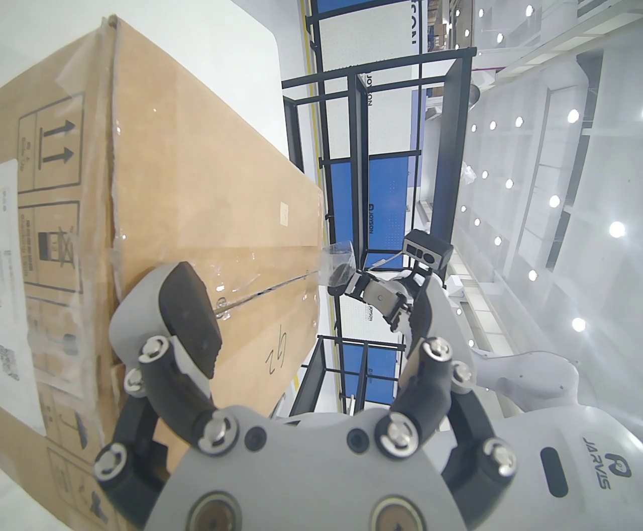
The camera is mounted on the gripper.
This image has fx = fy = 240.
From the camera, how far is the box near <201, 192>, in centimetres?
=> Along the camera's viewing axis, the box near <201, 192> is 12.6 centimeters out.
Say which is more distant from the camera: point <133, 335> or point <295, 28>.
=> Depth comparison of point <133, 335> and point <295, 28>: the farther is point <295, 28>.
Does point <198, 98> lie beyond 20 centimeters of the camera? Answer yes or no.
=> No
need distance point <295, 28> to the box near <201, 192>
[centimetres]
=> As the crow flies, point <295, 28> to the box near <201, 192> is 289.0 centimeters.
How far is point <393, 128> from me, looking through this camera, in centimetres?
=> Point <393, 128> appears at a camera distance of 250.1 centimeters.
Is the distance from the camera to point <381, 222> greater than the distance to point <203, 254>? Answer yes or no.
=> Yes
Point <191, 420> from point <133, 335>, distance, in centimetres?
=> As the crow flies, point <191, 420> to point <133, 335> is 3.6 centimeters.
what's the real distance point <198, 98> to point <381, 222>
[centimetres]
=> The segment joining point <198, 98> and point <381, 222> has a length of 307.4 centimeters.
